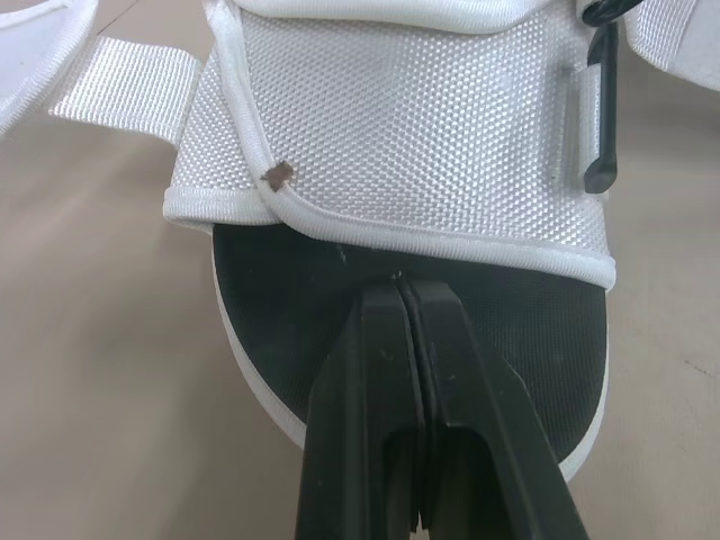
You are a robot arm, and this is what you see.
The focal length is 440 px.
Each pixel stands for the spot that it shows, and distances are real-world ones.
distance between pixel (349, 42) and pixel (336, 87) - 1.2 centimetres
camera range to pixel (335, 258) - 9.9 centimetres
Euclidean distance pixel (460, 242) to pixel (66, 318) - 11.6 centimetres
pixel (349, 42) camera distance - 9.8 centimetres
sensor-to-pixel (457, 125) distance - 9.3 centimetres
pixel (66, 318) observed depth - 12.9 centimetres
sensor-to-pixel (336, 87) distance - 9.6 centimetres
